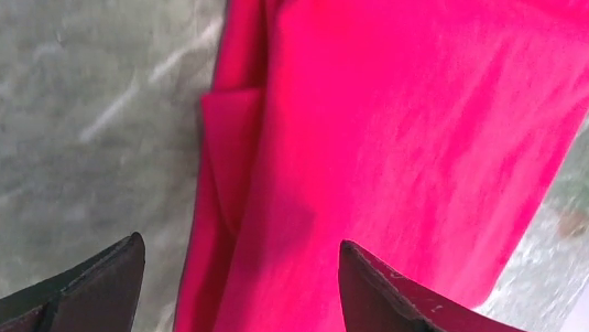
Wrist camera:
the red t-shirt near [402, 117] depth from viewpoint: 19.6 cm
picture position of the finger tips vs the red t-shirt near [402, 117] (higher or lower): lower
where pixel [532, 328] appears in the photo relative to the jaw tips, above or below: below
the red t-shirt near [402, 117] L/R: right
